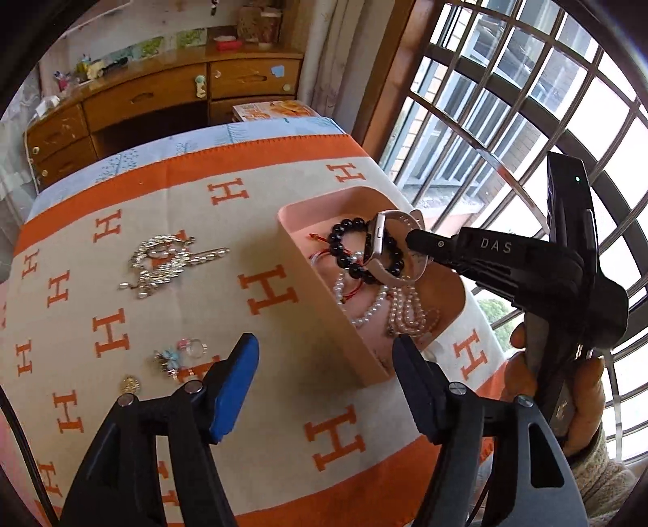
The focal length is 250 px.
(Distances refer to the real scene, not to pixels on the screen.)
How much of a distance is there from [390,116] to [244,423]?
0.907 m

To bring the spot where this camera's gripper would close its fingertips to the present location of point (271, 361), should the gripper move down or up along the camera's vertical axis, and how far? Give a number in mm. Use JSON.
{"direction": "down", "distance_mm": 38}

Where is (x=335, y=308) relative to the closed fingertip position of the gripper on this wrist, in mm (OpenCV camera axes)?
(11, -9, 61)

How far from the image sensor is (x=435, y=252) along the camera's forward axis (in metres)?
0.176

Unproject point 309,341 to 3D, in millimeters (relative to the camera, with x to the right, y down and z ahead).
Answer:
(-12, 58, 216)

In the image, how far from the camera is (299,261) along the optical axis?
0.215 meters

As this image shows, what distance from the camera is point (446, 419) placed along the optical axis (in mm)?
63

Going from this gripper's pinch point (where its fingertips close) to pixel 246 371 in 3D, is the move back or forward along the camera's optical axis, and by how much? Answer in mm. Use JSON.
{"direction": "back", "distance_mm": 31}

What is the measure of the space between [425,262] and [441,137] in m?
1.163

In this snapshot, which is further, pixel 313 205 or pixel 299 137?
pixel 299 137

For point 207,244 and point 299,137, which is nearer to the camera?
point 207,244

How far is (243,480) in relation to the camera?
5.58 inches

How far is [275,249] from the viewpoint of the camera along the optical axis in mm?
258

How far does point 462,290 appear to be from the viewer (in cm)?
21.8

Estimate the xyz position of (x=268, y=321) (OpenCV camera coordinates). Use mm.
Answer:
(-48, 41, 217)

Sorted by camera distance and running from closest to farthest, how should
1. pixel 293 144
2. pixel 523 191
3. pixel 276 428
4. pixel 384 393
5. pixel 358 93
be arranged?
pixel 276 428 < pixel 384 393 < pixel 293 144 < pixel 523 191 < pixel 358 93

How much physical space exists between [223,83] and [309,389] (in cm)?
94.7

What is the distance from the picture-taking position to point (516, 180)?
412mm

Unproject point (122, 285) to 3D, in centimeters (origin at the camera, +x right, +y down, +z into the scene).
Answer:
(-20.6, 1.0, 19.6)

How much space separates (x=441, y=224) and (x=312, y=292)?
624mm

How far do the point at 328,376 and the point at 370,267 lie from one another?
9.9 centimetres

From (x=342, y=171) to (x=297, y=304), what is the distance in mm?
225

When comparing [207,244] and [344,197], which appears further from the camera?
[344,197]

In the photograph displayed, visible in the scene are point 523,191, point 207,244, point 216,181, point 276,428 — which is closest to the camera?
point 276,428

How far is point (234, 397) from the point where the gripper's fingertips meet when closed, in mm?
59

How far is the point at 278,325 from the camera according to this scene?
0.713 feet

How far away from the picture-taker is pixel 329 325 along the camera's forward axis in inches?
8.47
